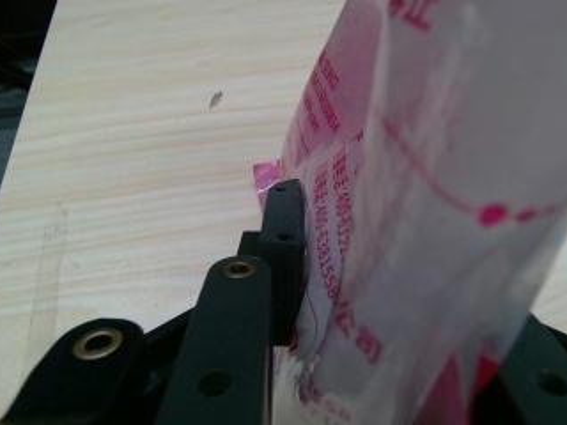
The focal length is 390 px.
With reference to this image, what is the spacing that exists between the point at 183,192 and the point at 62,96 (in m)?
0.114

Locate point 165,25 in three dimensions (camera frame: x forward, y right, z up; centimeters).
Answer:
(28.8, -8.6, 13.8)

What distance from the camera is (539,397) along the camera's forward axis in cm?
4.7

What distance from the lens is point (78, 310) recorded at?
157mm

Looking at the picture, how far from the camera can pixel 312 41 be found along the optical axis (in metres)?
0.272

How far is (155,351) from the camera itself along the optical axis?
0.217 ft

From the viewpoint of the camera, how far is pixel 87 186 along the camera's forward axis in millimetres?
197

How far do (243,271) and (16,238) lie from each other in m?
0.150

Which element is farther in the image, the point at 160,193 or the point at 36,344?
the point at 160,193

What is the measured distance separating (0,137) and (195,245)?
130.4 centimetres

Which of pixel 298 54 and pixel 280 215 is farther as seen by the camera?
pixel 298 54

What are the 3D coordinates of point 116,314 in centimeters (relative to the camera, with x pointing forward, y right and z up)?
(15.6, -6.6, -4.0)

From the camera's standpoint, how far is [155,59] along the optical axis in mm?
262

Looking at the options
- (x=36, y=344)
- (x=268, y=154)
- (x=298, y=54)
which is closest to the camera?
(x=36, y=344)

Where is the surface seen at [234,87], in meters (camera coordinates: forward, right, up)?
(0.242, -0.030, 0.078)

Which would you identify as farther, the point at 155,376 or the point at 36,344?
the point at 36,344

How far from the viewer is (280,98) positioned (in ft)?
0.770

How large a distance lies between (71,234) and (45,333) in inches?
1.81

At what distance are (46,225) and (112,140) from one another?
58 mm

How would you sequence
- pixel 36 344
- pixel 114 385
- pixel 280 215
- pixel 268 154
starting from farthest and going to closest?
1. pixel 268 154
2. pixel 36 344
3. pixel 280 215
4. pixel 114 385

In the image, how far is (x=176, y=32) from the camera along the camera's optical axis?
0.925 ft

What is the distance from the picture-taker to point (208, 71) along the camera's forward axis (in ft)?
0.829

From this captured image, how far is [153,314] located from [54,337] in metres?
0.037
